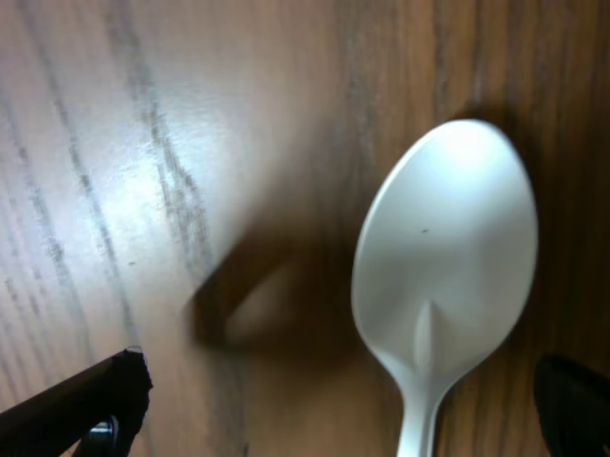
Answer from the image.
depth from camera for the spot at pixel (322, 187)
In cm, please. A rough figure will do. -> The depth is 9 cm.
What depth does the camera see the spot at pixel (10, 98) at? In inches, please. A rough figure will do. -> 4 in.
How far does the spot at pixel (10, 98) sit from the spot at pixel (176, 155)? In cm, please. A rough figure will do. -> I get 4 cm.
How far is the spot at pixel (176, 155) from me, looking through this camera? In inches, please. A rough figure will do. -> Approximately 4 in.
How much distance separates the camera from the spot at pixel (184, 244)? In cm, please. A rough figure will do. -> That's 10 cm.
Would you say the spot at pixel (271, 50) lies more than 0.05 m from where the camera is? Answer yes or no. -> yes
